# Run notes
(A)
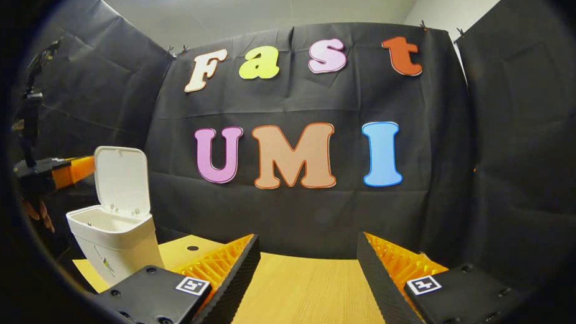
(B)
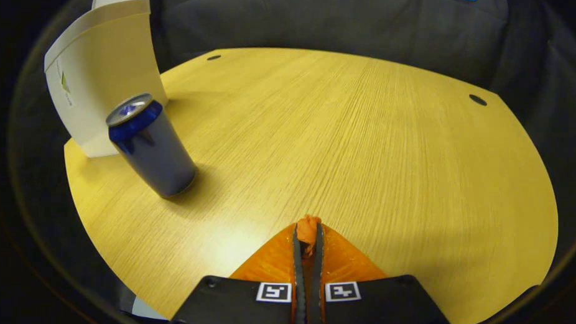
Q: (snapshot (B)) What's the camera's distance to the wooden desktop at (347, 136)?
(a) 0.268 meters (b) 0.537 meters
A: a
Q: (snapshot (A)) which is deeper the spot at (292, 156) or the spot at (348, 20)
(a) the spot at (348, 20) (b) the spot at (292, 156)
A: a
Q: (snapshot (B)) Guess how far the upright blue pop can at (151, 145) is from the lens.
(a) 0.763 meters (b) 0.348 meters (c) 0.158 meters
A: c
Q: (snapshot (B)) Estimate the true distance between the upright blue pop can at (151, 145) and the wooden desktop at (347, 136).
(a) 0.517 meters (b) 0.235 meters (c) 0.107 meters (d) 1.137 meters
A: b
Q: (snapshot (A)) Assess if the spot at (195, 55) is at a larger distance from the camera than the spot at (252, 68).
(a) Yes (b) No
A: a
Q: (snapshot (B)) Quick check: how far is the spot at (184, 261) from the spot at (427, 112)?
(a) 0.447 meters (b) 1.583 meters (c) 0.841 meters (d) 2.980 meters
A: a
